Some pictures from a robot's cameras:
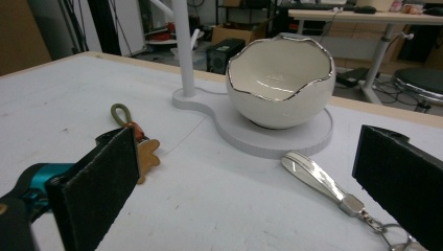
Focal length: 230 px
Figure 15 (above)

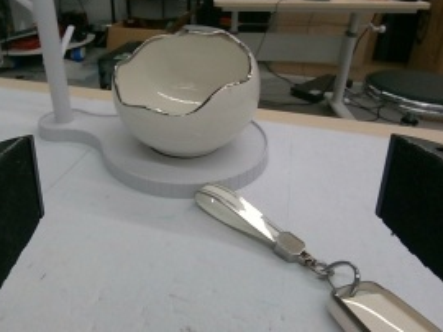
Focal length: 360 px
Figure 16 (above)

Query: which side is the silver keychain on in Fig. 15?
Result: right
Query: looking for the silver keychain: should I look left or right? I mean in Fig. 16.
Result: right
